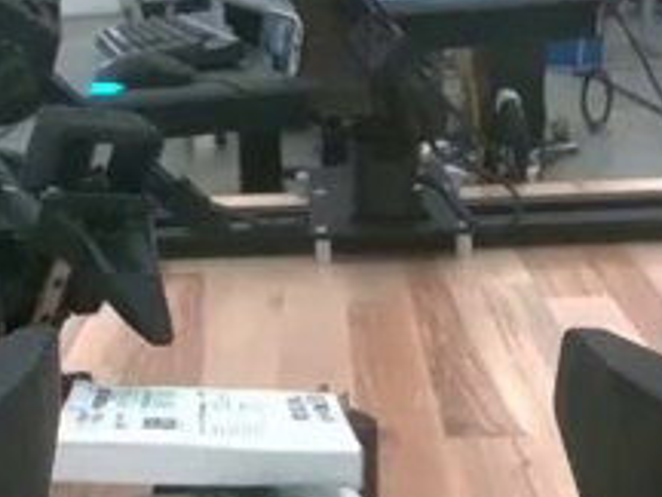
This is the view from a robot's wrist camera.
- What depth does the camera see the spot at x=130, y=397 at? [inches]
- 15.3 in.
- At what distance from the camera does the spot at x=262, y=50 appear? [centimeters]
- 131.1 cm.
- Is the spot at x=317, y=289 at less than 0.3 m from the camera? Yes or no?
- No.
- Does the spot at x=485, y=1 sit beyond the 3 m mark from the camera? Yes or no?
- No.
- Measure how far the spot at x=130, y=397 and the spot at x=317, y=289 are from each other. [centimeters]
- 33.9 cm.
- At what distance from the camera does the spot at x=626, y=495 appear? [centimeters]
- 9.7 cm.
